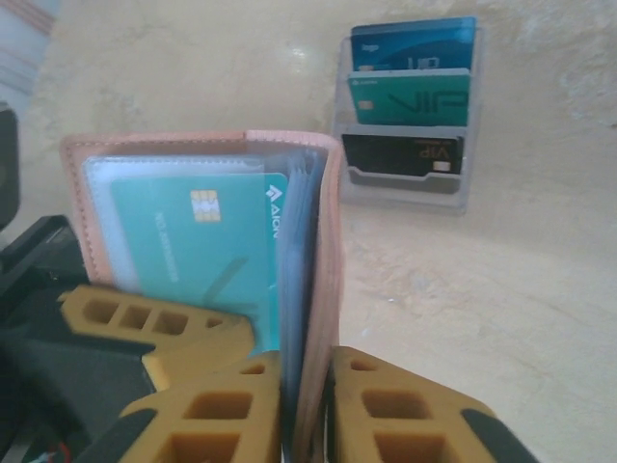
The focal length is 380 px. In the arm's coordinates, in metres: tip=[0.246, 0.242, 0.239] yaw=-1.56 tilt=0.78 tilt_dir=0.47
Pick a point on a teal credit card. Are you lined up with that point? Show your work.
Teal credit card: pixel (203, 251)
Where the gripper would land if lowered vertically: (427, 330)
Gap right in the picture ≈ -0.043 m
Gap up in the picture ≈ 0.033 m
Picture right, in the arm's axes = (cos(yaw), sin(yaw)) = (cos(-1.56), sin(-1.56)) = (0.011, -1.000)
Picture up, in the arm's axes = (-sin(yaw), cos(yaw)) = (1.000, 0.011)
Move = gap right · picture right + gap up · picture up = -0.043 · (0.011, -1.000) + 0.033 · (1.000, 0.011) = (0.033, 0.043) m
Goal = tip + move = (0.246, 0.242) + (0.033, 0.043) = (0.279, 0.285) m
Distance to move = √(0.033² + 0.043²) = 0.054 m
Lined up (within 0.02 m)? 0.054 ≥ 0.02, so no
